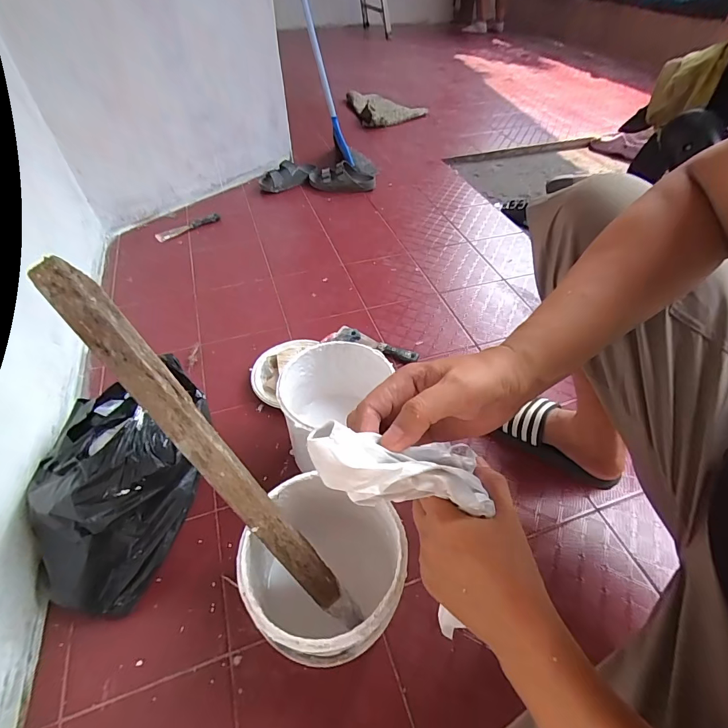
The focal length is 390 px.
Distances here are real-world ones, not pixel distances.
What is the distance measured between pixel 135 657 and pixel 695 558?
26.00 inches

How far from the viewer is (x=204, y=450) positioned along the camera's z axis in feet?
1.31

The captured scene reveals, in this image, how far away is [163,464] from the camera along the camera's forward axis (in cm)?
49.8

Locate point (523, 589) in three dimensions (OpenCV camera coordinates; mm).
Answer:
(110, 157, 270)

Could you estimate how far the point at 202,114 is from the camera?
4.560 ft

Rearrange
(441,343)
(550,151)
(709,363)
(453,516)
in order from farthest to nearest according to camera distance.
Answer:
1. (550,151)
2. (441,343)
3. (709,363)
4. (453,516)

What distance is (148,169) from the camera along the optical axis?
1.31m

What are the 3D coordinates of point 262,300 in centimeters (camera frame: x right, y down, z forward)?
(-26.6, -16.5, 101.5)

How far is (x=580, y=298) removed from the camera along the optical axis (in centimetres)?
30.5

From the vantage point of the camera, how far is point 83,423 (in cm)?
60.9

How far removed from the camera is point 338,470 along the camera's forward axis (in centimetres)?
21.8

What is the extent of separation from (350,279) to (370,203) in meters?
0.46

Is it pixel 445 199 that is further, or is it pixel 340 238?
pixel 445 199

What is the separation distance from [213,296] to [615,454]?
963 millimetres

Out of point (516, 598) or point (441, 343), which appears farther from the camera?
point (441, 343)

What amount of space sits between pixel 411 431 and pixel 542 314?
15.2cm

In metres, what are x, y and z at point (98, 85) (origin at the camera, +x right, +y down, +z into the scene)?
(-0.781, -0.820, 1.143)

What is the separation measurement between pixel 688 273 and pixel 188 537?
70.9cm

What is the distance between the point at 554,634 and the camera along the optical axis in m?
0.25

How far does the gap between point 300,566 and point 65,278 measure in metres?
0.38

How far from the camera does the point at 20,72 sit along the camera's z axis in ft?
3.28

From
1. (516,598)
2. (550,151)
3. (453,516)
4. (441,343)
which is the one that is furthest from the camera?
(550,151)

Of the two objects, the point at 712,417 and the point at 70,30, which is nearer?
the point at 712,417
